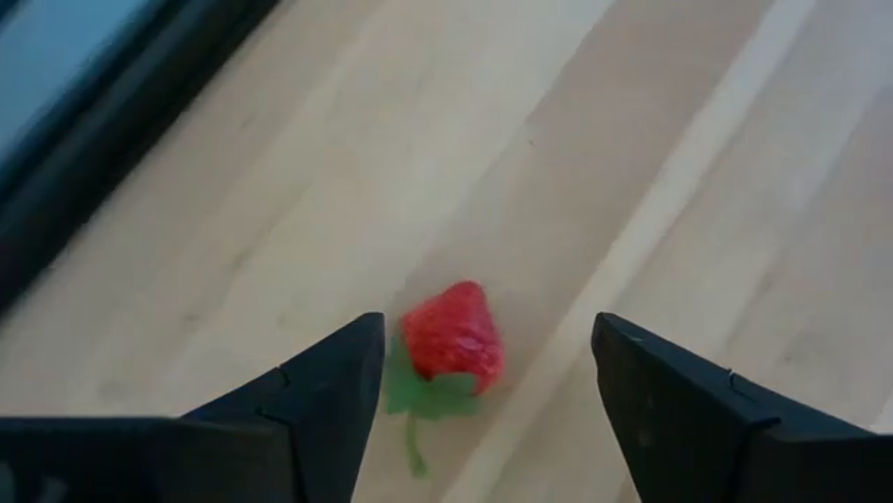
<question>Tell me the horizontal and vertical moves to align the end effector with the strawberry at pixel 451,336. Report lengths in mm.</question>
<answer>left by 10, down by 7</answer>
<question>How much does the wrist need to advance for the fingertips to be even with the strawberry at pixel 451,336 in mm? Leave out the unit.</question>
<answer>12</answer>
